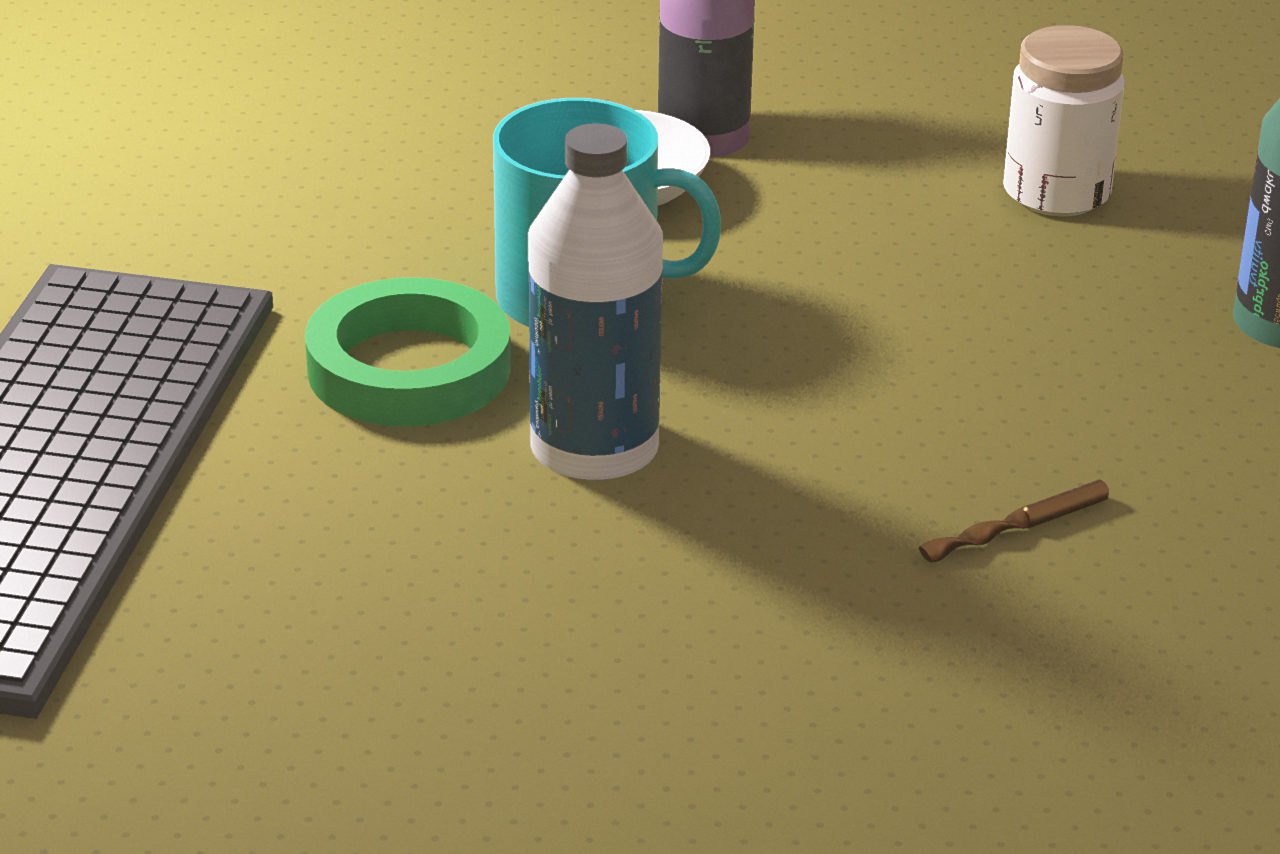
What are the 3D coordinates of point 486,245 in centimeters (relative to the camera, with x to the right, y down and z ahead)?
(-8.8, -10.4, 169.1)

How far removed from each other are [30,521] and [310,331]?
20.3cm

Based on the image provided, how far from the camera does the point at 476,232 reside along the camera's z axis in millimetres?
1702

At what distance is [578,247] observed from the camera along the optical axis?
4.697 feet

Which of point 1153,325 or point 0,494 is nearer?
point 0,494

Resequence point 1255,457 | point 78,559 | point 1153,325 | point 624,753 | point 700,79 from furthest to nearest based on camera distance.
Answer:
point 700,79
point 1153,325
point 1255,457
point 78,559
point 624,753

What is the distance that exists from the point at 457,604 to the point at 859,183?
1.521 feet

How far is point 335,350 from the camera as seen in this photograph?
1.55 meters

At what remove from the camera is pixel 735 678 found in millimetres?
1374

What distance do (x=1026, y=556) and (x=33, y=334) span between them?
542 mm

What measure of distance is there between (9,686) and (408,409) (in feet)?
0.94

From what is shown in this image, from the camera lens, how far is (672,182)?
1591 mm

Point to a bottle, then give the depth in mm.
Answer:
(595, 316), 1447 mm

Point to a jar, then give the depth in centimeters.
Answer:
(1064, 120), 168.3 centimeters

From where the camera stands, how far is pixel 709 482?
4.929 ft

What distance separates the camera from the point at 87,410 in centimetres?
151.8

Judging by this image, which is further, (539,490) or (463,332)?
(463,332)

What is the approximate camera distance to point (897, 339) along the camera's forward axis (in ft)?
5.30

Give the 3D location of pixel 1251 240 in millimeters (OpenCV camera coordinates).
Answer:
(332, -101, 1598)
